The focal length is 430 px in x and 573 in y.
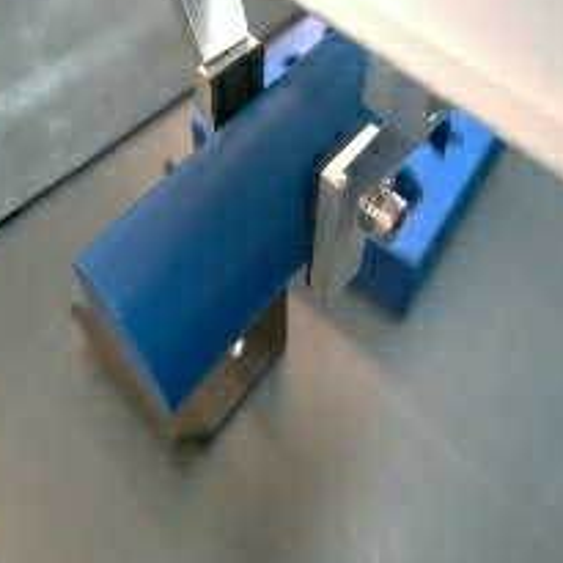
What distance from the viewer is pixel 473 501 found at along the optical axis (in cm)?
27.1

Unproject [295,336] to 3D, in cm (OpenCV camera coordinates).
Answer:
(1.1, 3.3, 33.6)

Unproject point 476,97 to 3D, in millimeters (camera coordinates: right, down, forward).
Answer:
(29, -21, 67)

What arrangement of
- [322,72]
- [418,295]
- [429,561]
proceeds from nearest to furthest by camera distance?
1. [322,72]
2. [429,561]
3. [418,295]

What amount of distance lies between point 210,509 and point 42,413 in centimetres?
13.9

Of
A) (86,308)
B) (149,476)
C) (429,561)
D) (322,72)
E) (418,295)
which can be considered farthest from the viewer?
(418,295)

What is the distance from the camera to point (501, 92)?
2.50 inches

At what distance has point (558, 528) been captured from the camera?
0.862 feet

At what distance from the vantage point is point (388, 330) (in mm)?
338

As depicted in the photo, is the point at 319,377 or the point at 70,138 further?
the point at 70,138

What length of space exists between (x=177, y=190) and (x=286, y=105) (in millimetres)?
37

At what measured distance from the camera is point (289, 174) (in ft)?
0.381

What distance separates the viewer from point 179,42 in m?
0.508

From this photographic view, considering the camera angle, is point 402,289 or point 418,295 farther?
point 418,295

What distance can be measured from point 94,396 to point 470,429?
26.9 centimetres

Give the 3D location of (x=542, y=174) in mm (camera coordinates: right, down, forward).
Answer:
(255, -78, 432)

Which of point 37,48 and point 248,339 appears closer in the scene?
point 248,339

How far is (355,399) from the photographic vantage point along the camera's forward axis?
0.308 meters

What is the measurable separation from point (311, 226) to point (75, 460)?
24.5 cm

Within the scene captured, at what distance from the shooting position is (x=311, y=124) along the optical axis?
12.2 cm

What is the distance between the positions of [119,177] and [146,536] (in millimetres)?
281

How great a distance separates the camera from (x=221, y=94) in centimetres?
12.9

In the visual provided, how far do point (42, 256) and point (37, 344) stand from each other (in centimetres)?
7.7
